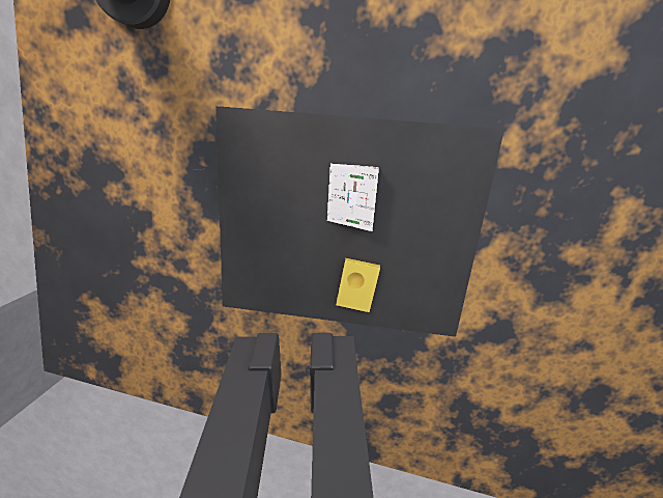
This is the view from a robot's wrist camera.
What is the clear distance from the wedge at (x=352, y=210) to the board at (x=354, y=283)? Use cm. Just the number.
5.2
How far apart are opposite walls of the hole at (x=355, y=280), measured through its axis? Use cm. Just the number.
2.5
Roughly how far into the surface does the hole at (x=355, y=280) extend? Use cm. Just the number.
0.9
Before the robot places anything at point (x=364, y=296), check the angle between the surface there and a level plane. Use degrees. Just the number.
0
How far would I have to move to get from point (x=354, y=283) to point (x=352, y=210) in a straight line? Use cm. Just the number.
11.3
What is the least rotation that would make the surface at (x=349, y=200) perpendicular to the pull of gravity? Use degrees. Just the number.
29
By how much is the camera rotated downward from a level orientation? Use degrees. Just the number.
70
